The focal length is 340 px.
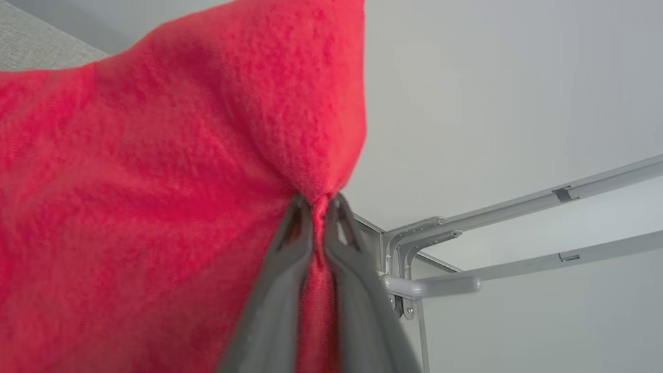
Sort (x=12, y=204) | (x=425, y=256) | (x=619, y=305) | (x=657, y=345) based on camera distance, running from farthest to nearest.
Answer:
(x=425, y=256), (x=619, y=305), (x=657, y=345), (x=12, y=204)

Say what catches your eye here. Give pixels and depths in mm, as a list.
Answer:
- pale wall (536, 41): 463 mm
- garment (88, 212): 128 mm

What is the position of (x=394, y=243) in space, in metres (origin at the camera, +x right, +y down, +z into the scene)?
(0.173, 0.158, 0.937)

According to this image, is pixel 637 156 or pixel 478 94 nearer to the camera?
pixel 478 94

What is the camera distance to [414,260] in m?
1.02

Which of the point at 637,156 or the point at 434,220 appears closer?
the point at 637,156

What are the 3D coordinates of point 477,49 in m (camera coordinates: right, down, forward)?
(0.205, -0.193, 0.474)

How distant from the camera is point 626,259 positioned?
27.25 inches

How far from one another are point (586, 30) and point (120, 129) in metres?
0.57

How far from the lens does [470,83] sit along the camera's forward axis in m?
0.53

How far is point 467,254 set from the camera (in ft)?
3.37

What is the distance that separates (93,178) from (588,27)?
1.903 ft

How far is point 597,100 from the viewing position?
556 mm

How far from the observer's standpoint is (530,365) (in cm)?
74.6

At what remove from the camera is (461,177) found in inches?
29.32

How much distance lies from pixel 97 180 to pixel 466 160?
2.214ft

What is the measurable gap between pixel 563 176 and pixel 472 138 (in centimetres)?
27.5

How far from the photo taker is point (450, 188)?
785 millimetres
